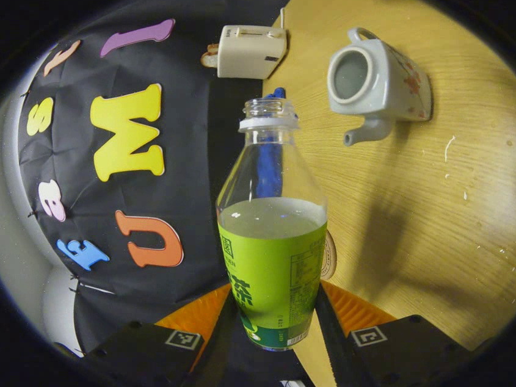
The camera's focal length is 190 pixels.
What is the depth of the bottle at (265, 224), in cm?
9.1
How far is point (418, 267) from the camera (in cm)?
11.2
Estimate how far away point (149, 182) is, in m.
0.553
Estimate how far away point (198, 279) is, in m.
0.742
